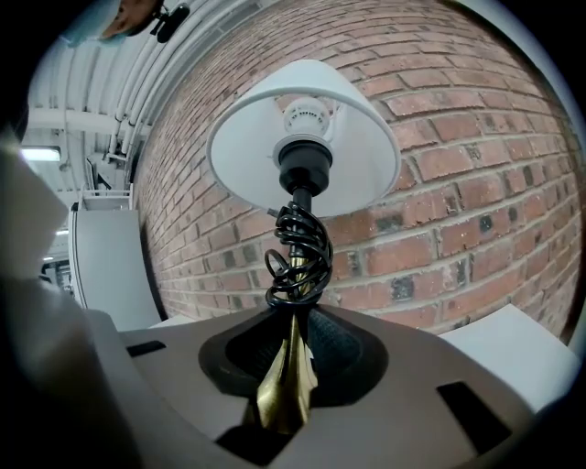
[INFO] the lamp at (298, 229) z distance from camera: 0.104 m
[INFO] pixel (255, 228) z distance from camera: 0.288 m
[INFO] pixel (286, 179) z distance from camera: 0.108 m
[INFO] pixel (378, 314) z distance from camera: 0.195 m
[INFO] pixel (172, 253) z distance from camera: 0.518 m
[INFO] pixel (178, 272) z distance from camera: 0.509 m
